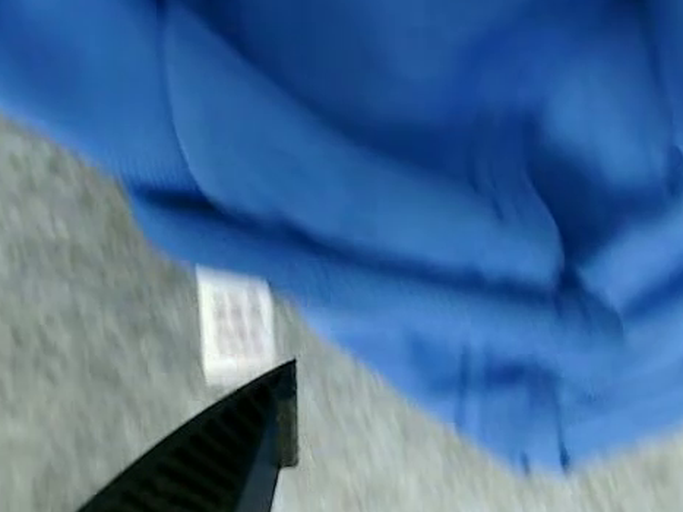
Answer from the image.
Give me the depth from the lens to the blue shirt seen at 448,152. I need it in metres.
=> 0.140 metres
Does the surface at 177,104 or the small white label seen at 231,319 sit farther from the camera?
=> the small white label seen at 231,319
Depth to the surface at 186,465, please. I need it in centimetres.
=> 9.8 centimetres
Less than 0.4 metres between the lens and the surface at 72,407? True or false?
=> true
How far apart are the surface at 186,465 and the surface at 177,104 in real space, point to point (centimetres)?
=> 6.2 centimetres
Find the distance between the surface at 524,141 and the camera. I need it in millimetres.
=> 148 millimetres
